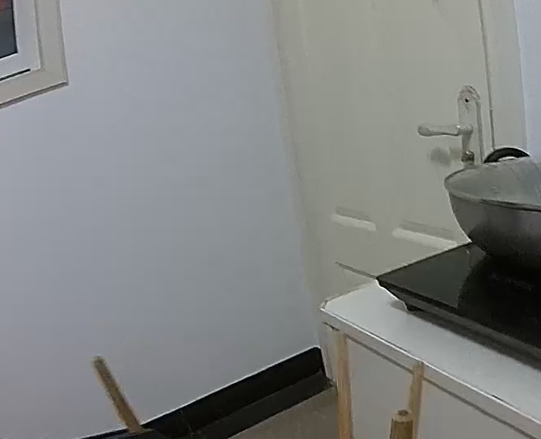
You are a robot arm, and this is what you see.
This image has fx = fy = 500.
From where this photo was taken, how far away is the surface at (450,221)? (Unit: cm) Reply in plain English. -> The z-distance from the camera to the surface at (450,221) is 108.8 centimetres.
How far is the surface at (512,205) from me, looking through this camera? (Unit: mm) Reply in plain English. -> Relative to the camera, the surface at (512,205) sits at a depth of 441 millimetres.
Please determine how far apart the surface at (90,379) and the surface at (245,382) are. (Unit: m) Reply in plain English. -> In the real scene, the surface at (90,379) and the surface at (245,382) are separated by 0.577 metres, point to point.
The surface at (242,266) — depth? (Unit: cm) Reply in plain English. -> Looking through the camera, the surface at (242,266) is about 174.3 centimetres away.
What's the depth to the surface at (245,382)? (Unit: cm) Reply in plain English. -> The surface at (245,382) is at a depth of 178.5 centimetres.
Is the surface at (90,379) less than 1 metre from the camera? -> no
